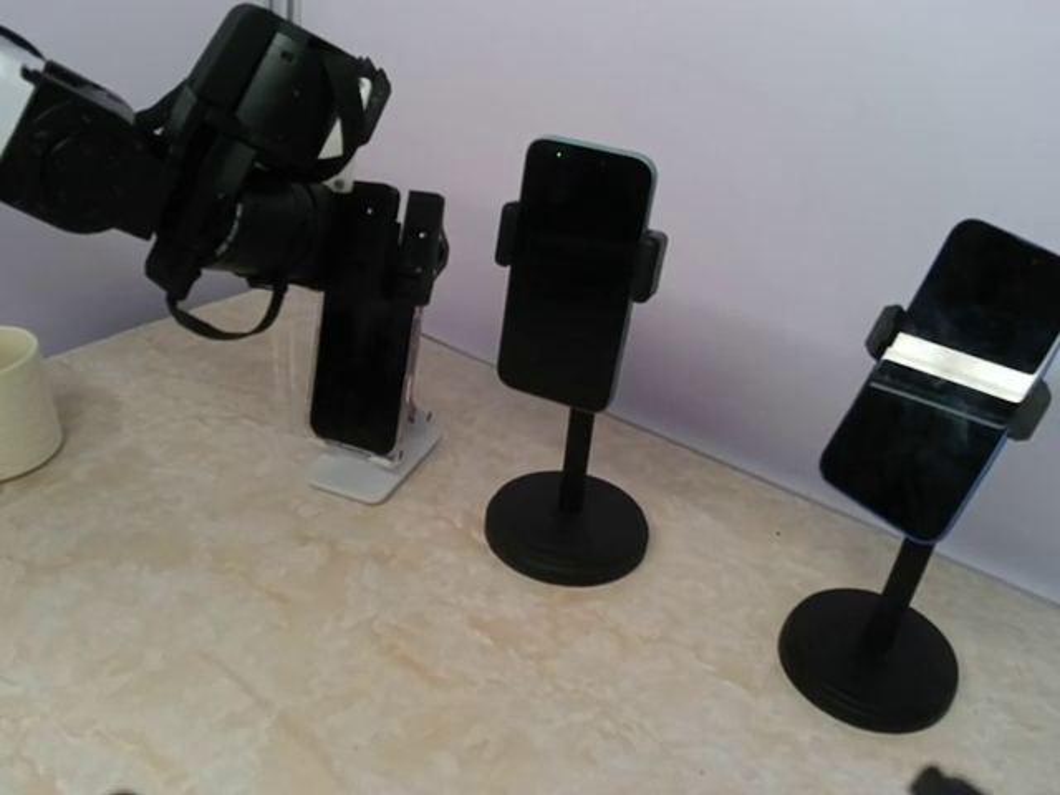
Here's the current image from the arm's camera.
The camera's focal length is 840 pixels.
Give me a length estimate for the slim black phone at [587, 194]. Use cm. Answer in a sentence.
In the real world, the longest dimension of the slim black phone at [587, 194] is about 14.3 cm.

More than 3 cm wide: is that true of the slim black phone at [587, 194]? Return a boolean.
True

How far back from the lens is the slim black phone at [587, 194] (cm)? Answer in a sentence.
The distance between the lens and the slim black phone at [587, 194] is 42.8 cm.

